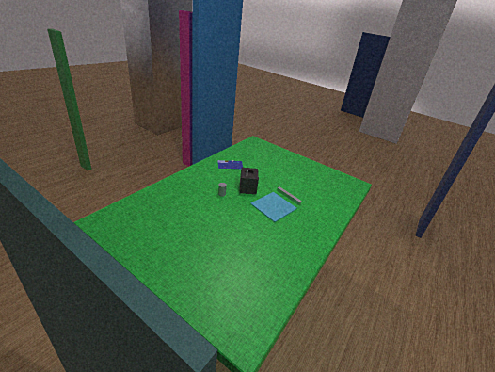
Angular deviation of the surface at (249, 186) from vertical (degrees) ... 0
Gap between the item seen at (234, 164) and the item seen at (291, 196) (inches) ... 6.2
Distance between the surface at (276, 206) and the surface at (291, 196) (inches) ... 2.6
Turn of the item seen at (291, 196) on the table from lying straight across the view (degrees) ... 47
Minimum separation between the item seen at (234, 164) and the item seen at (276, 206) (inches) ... 6.3
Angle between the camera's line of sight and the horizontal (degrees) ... 35
